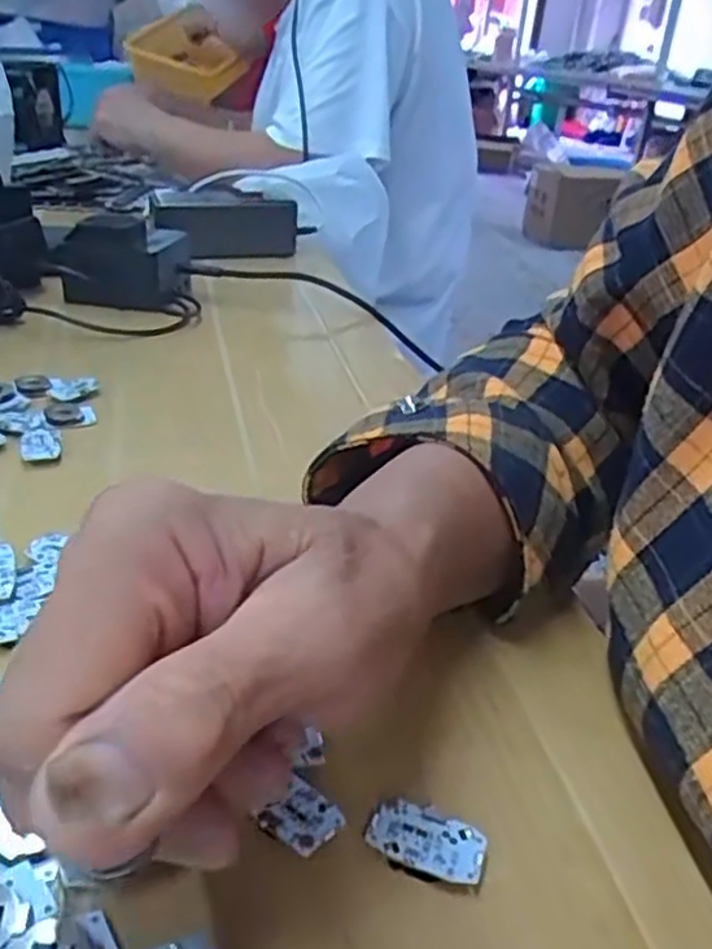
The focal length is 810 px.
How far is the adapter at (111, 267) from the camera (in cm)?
57.8
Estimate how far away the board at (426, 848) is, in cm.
21.7
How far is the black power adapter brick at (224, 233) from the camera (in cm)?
72.4
